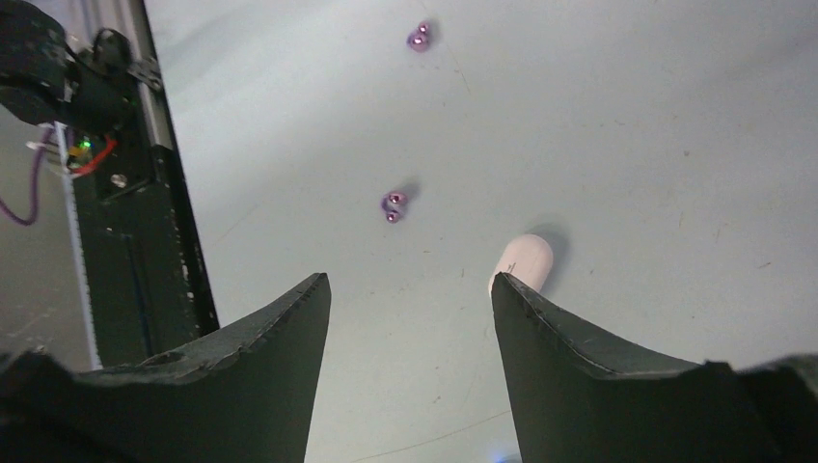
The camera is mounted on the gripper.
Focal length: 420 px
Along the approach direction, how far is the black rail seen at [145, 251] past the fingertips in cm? 17.9
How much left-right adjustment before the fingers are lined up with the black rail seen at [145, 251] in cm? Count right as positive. -28.3
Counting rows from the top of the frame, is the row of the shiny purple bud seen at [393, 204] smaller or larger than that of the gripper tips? smaller
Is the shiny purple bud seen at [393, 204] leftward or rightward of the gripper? left
